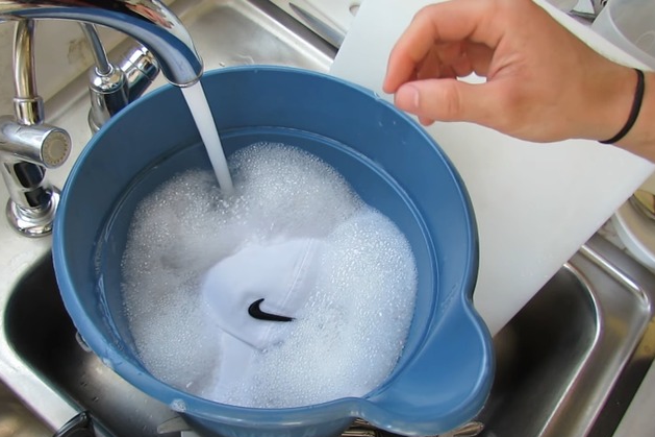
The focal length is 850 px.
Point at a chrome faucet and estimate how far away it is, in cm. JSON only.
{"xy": [27, 144], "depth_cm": 63.7}
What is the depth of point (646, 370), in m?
0.755
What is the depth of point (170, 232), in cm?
74.7
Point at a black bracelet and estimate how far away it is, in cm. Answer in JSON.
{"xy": [632, 110], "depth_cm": 61.4}
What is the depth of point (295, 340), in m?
0.713
